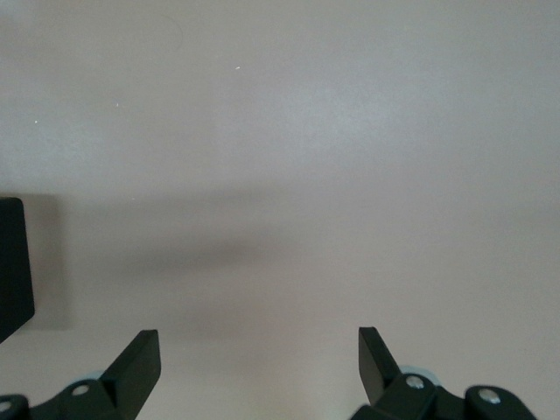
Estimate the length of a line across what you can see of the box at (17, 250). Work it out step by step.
Physical size: about 22.0 cm
Endpoints: (17, 198), (17, 330)
Size in the image = 330 - 198 = 132 px
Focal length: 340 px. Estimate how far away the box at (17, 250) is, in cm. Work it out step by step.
Depth = focal length * physical size / size in the image = 340 * 22.0 / 132 = 56.7 cm
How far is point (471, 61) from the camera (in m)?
0.53
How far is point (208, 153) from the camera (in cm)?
56.1
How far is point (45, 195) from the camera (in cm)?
57.4
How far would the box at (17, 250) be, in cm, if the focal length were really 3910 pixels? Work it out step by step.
Depth = focal length * physical size / size in the image = 3910 * 22.0 / 132 = 651.7 cm
